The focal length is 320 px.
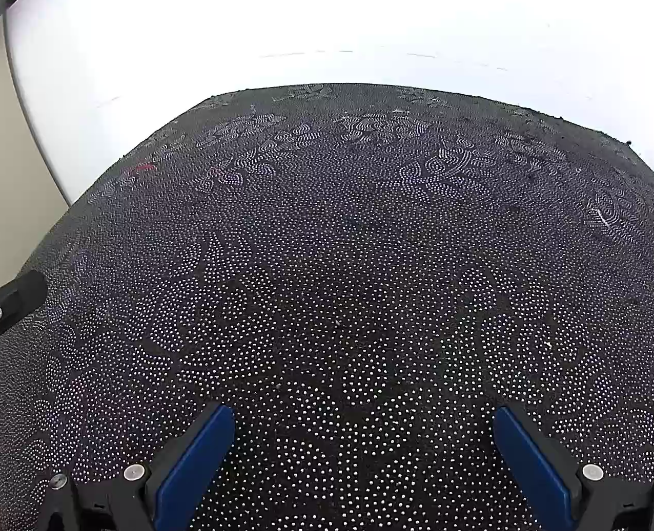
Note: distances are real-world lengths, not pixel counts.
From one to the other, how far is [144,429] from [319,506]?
7.6 cm

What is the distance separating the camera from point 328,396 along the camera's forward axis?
109 millimetres

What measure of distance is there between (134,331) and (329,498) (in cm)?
12.0

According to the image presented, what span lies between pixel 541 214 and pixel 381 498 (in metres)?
0.194

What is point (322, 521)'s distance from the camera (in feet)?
0.251

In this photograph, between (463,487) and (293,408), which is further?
(293,408)

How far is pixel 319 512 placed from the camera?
79 mm

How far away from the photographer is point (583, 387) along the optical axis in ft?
0.310

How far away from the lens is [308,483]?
0.284 feet

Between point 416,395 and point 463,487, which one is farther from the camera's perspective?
point 416,395

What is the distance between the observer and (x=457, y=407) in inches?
3.93

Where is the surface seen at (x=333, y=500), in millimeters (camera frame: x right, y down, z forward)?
(0, 74, 82)

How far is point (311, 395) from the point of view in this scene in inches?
4.33

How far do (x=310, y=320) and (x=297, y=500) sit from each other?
0.073 m

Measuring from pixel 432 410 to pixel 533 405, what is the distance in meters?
0.042

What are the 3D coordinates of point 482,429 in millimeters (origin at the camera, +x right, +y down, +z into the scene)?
(55, 57, 92)

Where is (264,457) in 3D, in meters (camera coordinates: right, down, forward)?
(-0.023, 0.064, 0.094)

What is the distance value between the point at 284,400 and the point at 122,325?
0.099m

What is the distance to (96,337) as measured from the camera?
136mm

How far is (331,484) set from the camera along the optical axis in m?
0.086
